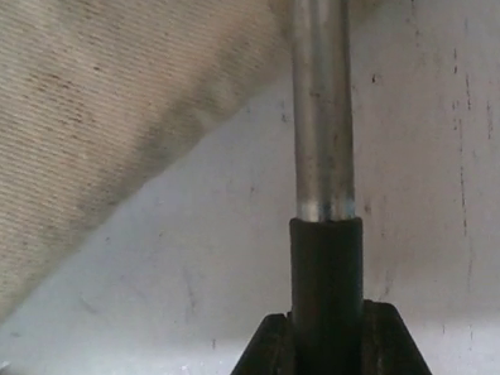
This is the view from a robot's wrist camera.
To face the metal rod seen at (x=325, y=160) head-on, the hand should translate 0.0 inches to the right and 1.5 inches up.
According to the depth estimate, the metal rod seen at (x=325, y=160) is 3.1 inches from the camera.
